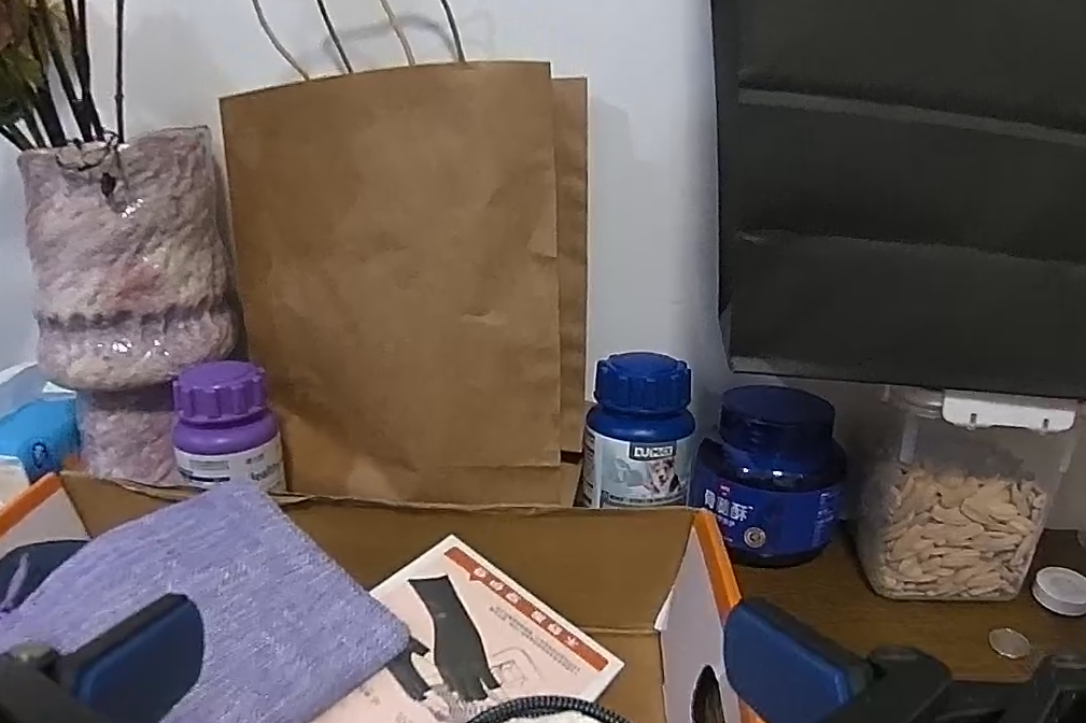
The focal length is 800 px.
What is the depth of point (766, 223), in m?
0.327
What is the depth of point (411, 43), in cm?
44.6
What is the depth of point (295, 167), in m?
0.429
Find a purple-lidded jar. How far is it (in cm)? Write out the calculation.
Pixel: (227, 431)
Opposite edges: (173, 434), (276, 423)
Size in pixels = sqrt((276 - 173)^2 + (434 - 423)^2) = 104 px
True size ≈ 5.9 cm
Distance from the camera = focal length * true size / size in pixels = 800 * 5.9 / 104 = 45.4 cm
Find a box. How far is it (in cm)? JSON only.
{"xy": [646, 581], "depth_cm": 35.5}
